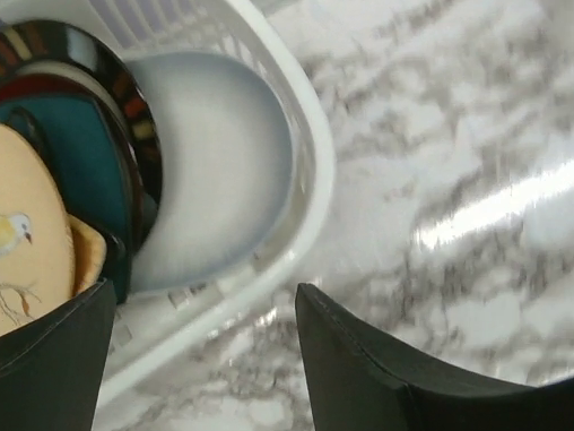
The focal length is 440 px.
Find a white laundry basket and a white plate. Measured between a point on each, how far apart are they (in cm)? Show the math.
White laundry basket: at (141, 5), depth ~ 34.0 cm
White plate: at (226, 145), depth ~ 35.2 cm
Difference in the image plane ~ 12.5 cm
Depth difference = 35.2 - 34.0 = 1.2 cm
Total distance = sqrt(difference in the image plane**2 + depth difference**2) = sqrt(12.5**2 + 1.2**2) = 12.6 cm
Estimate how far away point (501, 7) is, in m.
0.392
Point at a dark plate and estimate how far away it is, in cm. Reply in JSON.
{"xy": [31, 43], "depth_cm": 36.2}
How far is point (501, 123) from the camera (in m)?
0.380
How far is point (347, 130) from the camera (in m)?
0.409
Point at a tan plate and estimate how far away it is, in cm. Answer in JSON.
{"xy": [90, 248], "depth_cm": 30.2}
